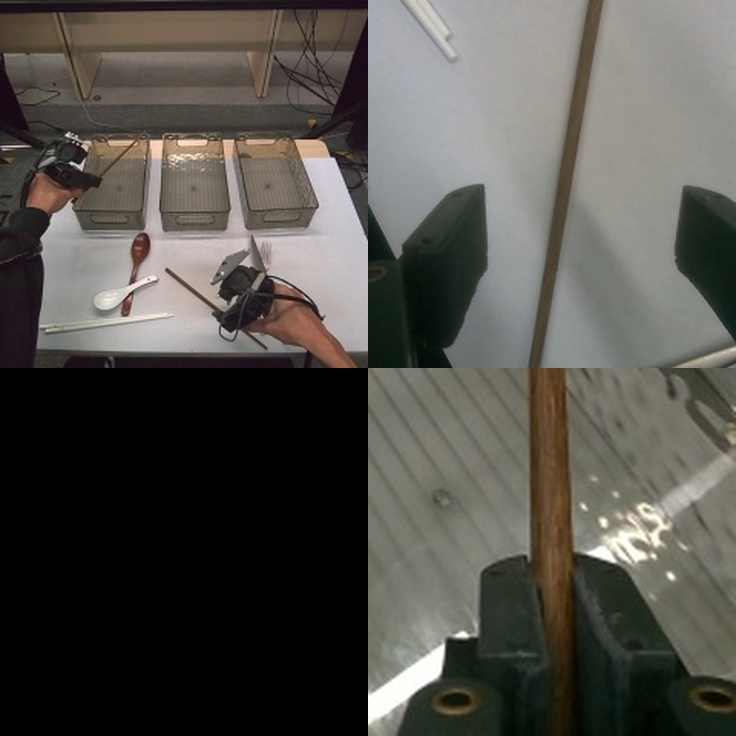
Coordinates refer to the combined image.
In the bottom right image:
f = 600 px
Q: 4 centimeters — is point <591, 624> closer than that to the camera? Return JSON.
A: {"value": false}
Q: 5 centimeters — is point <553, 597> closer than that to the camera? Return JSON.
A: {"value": false}
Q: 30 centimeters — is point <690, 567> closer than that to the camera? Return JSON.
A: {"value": true}
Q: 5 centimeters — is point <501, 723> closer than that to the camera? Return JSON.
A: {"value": false}
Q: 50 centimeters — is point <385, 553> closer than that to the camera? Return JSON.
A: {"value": true}
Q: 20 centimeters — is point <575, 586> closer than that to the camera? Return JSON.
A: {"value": true}
